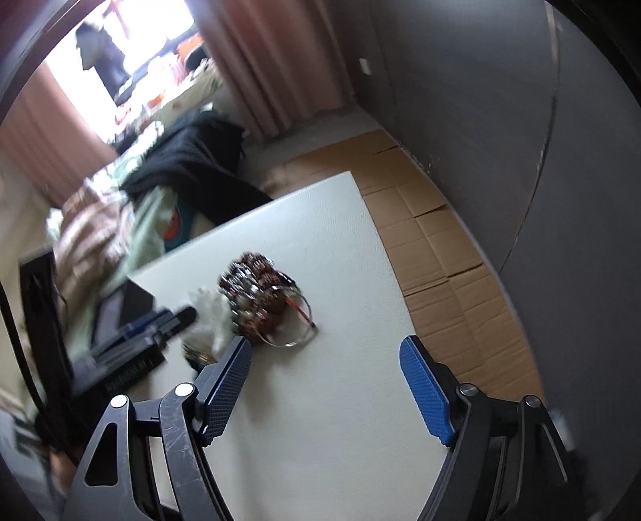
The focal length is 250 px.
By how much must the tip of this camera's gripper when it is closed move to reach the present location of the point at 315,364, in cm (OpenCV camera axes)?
(-0.8, 3.1, 5.2)

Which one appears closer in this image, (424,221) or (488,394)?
(488,394)

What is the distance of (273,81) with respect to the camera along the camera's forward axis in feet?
3.499

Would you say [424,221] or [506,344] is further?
[424,221]

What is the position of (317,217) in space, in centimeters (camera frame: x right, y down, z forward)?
(-0.7, -6.3, 25.8)

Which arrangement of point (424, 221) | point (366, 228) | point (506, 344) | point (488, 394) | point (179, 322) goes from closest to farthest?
point (179, 322) → point (366, 228) → point (488, 394) → point (506, 344) → point (424, 221)

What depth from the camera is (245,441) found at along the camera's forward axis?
0.162 m

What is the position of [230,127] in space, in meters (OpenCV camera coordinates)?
(-0.446, -0.709, 0.961)

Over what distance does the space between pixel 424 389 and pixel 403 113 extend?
3.233ft

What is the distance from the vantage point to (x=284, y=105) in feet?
3.988

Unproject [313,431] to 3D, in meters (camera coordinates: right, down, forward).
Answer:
(-0.008, 0.113, 0.154)

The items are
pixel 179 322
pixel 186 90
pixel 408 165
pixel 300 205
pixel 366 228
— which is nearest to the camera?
pixel 179 322

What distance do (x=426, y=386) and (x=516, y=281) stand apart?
1.918ft

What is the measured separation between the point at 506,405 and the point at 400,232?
0.729m

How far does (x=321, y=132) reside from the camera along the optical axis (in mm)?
1269

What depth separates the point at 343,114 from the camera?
1.324 meters

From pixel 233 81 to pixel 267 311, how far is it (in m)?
1.451

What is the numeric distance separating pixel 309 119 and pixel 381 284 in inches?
60.84

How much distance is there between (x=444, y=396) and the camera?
0.228 feet

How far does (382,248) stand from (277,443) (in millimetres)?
183

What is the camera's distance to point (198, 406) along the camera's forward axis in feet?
0.210

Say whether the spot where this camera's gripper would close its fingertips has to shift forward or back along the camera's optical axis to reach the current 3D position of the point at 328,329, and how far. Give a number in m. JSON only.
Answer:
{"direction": "forward", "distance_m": 0.063}

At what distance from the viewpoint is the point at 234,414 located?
0.584 ft

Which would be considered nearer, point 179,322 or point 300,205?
point 179,322

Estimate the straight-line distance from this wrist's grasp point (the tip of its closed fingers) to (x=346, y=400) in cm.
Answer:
6.1

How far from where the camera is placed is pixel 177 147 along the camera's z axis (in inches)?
26.89

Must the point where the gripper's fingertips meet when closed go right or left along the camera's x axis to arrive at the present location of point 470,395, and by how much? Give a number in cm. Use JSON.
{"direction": "right", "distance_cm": 4.9}
